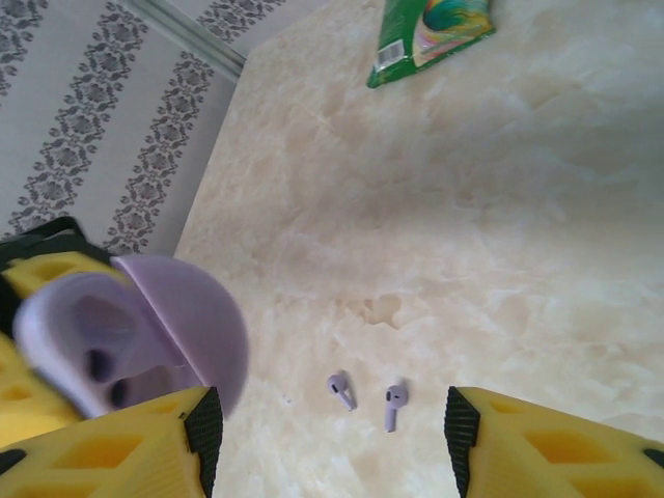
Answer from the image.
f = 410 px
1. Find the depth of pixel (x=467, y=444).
Depth: 8.1 cm.
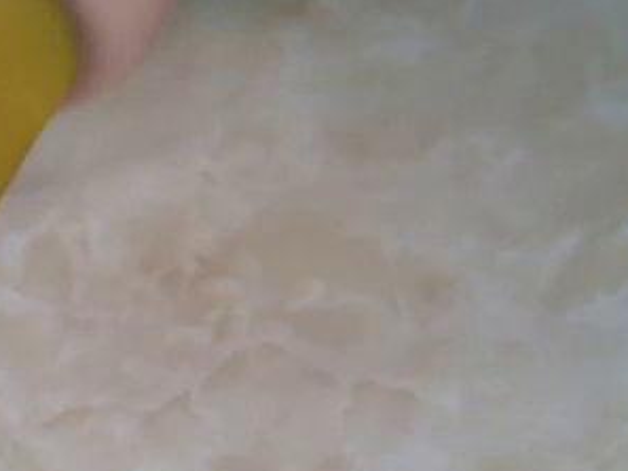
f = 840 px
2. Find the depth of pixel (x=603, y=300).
Depth: 22.2 cm.
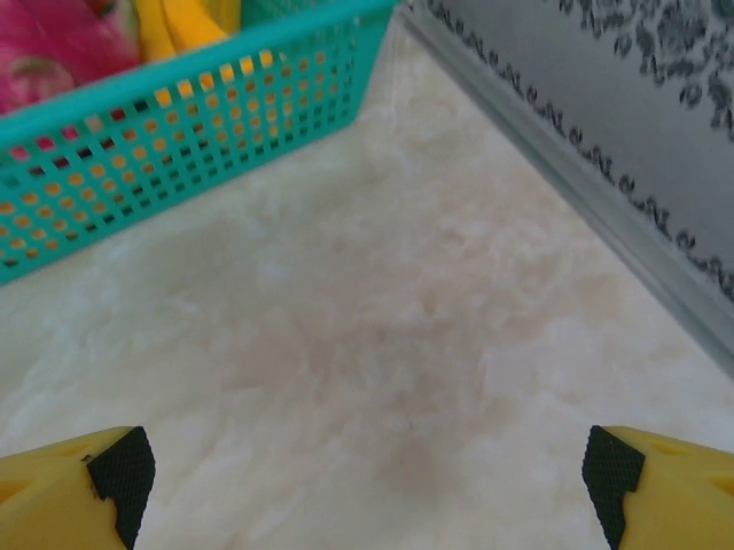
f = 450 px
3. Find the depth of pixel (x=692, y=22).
Depth: 25.9 cm.
